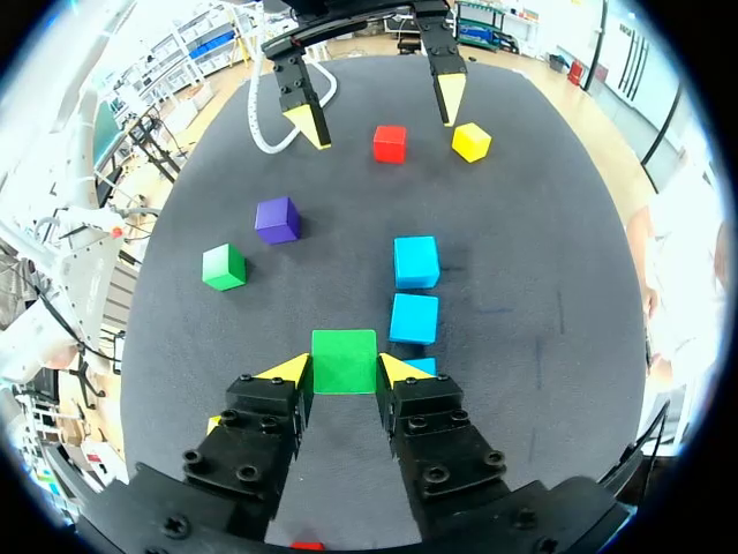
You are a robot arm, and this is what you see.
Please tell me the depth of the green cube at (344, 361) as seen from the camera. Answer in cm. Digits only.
9.7
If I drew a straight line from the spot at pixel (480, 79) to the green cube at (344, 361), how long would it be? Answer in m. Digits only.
0.513
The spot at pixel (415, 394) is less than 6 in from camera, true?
Yes
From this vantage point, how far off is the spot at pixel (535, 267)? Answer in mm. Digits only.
178
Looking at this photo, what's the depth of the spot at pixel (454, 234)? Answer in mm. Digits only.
202
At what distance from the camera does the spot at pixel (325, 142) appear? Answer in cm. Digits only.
15.8
